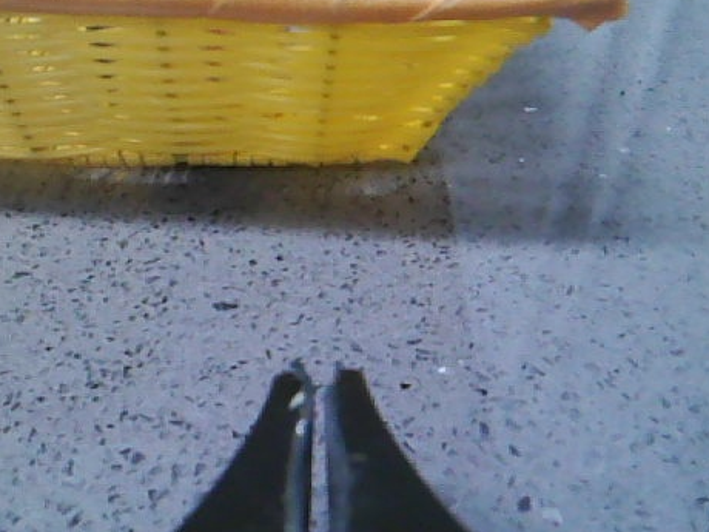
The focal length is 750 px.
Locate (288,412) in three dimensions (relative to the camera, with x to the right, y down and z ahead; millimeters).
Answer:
(-9, 19, 99)

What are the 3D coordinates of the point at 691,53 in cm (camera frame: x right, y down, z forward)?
(13.9, -8.8, 31.7)

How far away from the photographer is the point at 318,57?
0.568 ft

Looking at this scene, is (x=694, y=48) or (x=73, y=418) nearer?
(x=73, y=418)

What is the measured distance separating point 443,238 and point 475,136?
0.06m

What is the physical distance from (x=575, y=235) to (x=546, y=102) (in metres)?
0.08

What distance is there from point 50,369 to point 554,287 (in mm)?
127

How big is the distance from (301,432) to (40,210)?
0.15 m

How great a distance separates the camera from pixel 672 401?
177 millimetres

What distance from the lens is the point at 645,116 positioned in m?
0.28

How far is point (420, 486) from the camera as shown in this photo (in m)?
0.08

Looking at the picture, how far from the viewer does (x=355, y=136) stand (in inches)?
8.27

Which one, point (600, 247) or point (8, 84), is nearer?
point (8, 84)

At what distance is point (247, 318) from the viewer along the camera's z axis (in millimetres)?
188

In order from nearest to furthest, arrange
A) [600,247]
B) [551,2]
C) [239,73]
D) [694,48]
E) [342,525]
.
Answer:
[342,525] < [551,2] < [239,73] < [600,247] < [694,48]

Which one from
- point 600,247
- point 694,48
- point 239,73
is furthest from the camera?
point 694,48

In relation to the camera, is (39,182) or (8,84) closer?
(8,84)

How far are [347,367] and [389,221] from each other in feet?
0.19

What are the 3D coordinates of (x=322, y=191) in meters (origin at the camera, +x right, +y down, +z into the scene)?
(-0.010, -0.023, 0.229)

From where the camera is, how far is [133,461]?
0.510 ft

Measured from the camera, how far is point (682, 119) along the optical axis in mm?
274

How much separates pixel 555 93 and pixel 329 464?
0.23 m

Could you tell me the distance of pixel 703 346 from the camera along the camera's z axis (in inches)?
7.50
